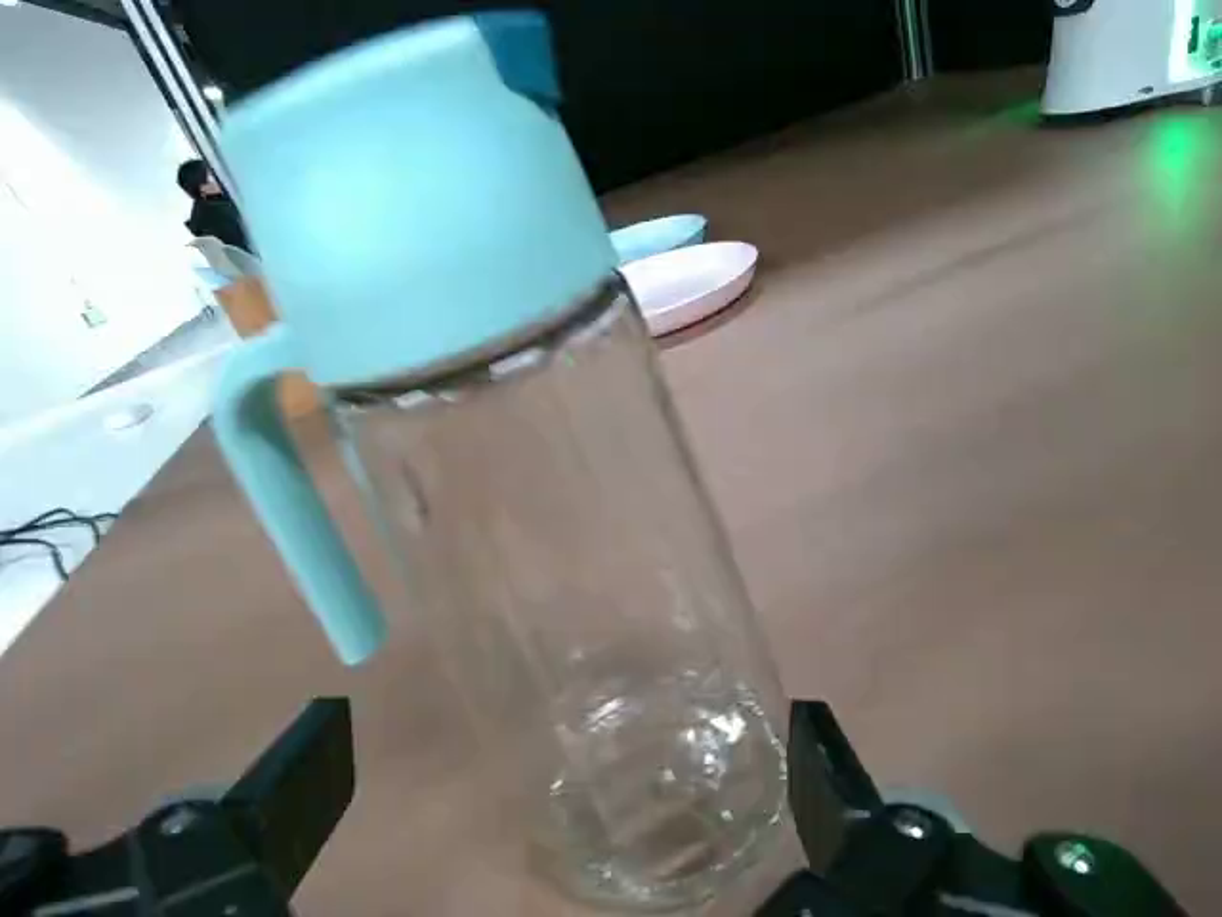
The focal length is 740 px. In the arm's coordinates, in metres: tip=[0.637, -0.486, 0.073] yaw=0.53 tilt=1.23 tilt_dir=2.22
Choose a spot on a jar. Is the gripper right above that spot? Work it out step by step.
Jar: at (571, 631)
Where the gripper would land: (575, 709)
Gap right in the image ≈ 0.006 m
Gap up in the image ≈ 0.004 m
Image right, in the arm's axes = (cos(yaw), sin(yaw)) = (cos(0.53), sin(0.53)) = (0.863, 0.506)
Image up, in the arm's axes = (-sin(yaw), cos(yaw)) = (-0.506, 0.863)
Move = gap right × image right + gap up × image up = 0.006 × (0.863, 0.506) + 0.004 × (-0.506, 0.863) = (0.003, 0.006) m
Target = tip + move = (0.637, -0.486) + (0.003, 0.006) = (0.640, -0.480) m
Length of the move = √(0.003² + 0.006²) = 0.007 m
Lined up (within 0.02 m)? 0.007 < 0.02, so yes
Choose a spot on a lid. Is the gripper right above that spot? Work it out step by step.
Lid: at (413, 191)
Where the gripper would land: (575, 709)
Gap right in the image ≈ 0.010 m (measured parallel to the ground, though from here the point appears left of the landing spot)
Gap up in the image ≈ 0.011 m
Image right, in the arm's axes = (cos(yaw), sin(yaw)) = (cos(0.53), sin(0.53)) = (0.863, 0.506)
Image up, in the arm's axes = (-sin(yaw), cos(yaw)) = (-0.506, 0.863)
Move = gap right × image right + gap up × image up = 0.010 × (0.863, 0.506) + 0.011 × (-0.506, 0.863) = (0.003, 0.015) m
Target = tip + move = (0.637, -0.486) + (0.003, 0.015) = (0.640, -0.471) m
Length of the move = √(0.003² + 0.015²) = 0.015 m
Lined up (within 0.02 m)? 0.015 < 0.02, so yes
